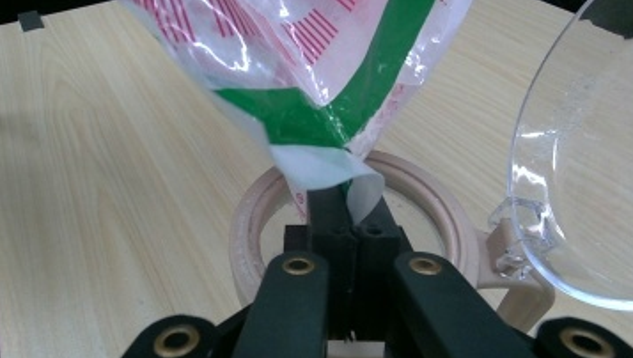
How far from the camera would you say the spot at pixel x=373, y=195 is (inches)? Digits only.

3.6

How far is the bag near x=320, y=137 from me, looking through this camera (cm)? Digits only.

10.3

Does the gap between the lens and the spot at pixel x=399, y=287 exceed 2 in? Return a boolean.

true

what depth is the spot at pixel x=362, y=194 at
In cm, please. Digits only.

9.2

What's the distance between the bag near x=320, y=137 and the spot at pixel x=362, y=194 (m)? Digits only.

0.021

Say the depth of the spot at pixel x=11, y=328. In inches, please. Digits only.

7.5

